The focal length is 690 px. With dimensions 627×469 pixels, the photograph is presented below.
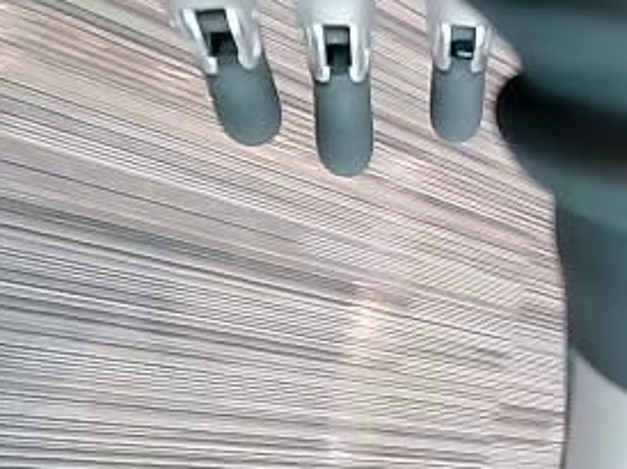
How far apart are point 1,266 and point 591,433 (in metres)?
0.545

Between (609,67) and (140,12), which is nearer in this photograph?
(609,67)

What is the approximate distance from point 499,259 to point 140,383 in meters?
0.398

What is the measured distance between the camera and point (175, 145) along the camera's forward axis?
2.035 ft

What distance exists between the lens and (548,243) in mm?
800

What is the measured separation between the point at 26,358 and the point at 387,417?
0.331m

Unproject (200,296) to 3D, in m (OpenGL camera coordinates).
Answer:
(-0.094, -0.054, -0.630)

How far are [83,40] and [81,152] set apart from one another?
0.279 feet

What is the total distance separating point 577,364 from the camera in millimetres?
84

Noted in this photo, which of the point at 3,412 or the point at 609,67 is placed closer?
the point at 609,67

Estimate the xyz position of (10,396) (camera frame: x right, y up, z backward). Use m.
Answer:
(-0.219, -0.123, -0.567)

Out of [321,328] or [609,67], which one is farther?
[321,328]

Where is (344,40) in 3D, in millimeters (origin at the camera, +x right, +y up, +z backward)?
(7, 41, -153)

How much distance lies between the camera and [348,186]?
0.694 m

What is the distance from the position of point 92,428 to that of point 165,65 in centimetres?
30.0

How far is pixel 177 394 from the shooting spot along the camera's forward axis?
0.622m

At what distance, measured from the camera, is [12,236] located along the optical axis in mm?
569

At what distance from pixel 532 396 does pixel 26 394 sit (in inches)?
20.51

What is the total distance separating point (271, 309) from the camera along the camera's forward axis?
0.659 metres

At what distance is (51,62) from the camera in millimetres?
581

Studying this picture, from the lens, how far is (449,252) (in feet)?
2.432
